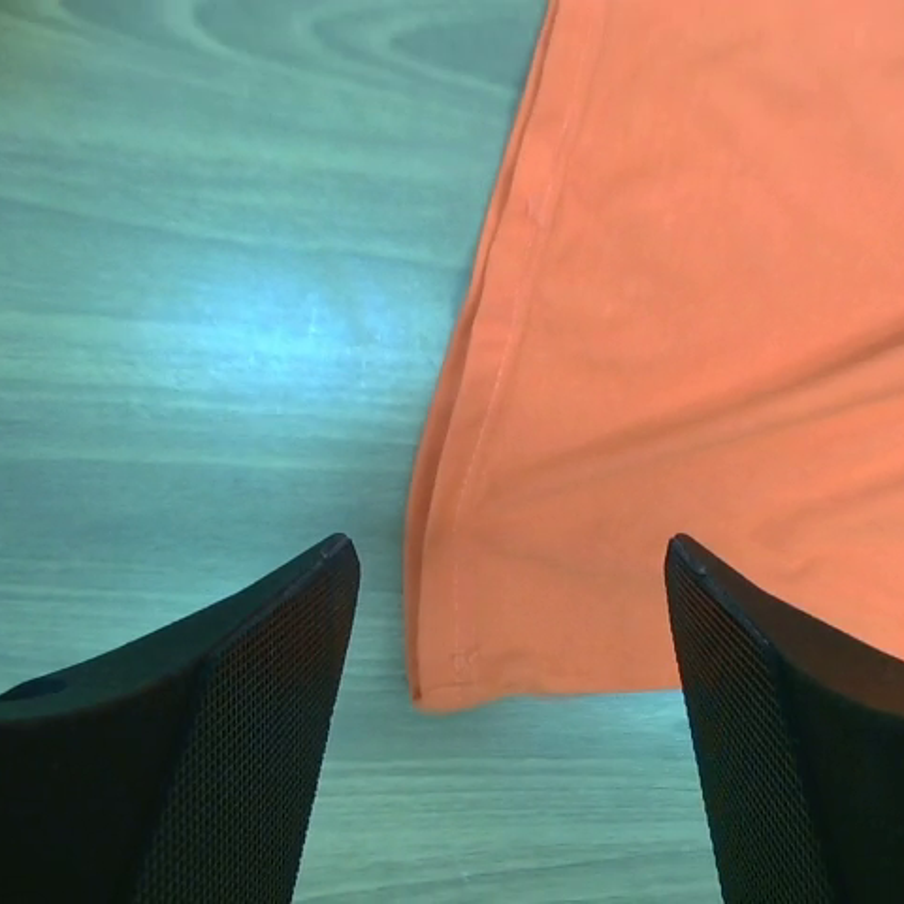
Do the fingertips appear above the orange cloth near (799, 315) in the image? No.
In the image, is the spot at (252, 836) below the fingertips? Yes.
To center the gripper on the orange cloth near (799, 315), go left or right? Easy: right.
